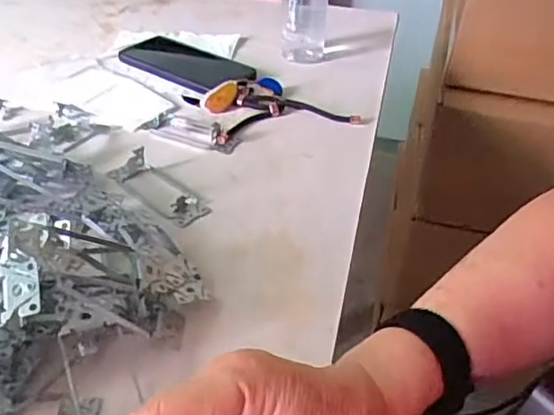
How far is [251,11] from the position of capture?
2.838 ft

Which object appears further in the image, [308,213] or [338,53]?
[338,53]

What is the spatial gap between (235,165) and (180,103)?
0.411ft

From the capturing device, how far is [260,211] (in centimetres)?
50.7

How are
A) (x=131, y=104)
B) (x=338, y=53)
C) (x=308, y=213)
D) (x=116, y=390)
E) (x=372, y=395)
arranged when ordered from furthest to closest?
1. (x=338, y=53)
2. (x=131, y=104)
3. (x=308, y=213)
4. (x=116, y=390)
5. (x=372, y=395)

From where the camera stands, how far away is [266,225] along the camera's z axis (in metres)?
0.50

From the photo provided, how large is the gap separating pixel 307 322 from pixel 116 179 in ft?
0.75

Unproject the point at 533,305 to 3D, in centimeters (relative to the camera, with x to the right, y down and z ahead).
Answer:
(15.1, 5.8, 35.8)

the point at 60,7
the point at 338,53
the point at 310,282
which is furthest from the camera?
the point at 60,7

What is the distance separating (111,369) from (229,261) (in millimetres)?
123

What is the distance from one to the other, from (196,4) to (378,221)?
26.68 inches

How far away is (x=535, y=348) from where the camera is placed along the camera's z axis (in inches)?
14.23

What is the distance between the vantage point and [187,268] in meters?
0.43

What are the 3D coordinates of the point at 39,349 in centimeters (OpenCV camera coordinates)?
(-14.6, 8.7, 36.6)

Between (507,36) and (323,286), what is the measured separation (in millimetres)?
630

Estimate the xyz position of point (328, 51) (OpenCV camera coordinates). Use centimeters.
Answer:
(6.5, -19.9, 75.4)

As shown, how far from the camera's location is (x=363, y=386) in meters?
0.30

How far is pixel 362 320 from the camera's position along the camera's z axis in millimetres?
1450

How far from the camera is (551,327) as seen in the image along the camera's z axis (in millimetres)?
363

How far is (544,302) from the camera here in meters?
0.36

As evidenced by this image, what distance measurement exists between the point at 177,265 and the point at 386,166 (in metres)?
0.91

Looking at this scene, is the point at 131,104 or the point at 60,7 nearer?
the point at 131,104

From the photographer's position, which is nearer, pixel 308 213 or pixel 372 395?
pixel 372 395
